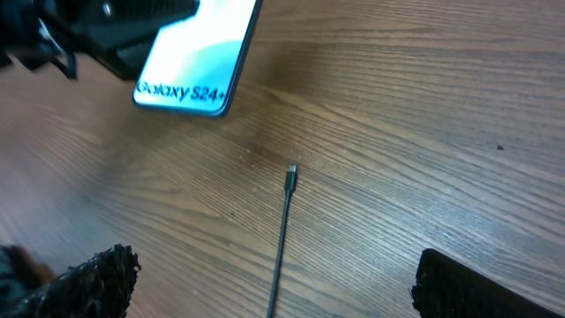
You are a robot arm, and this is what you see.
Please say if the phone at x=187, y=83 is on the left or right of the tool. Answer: Left
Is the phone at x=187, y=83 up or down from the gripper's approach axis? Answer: Up
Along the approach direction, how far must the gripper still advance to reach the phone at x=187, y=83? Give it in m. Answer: About 0.132 m
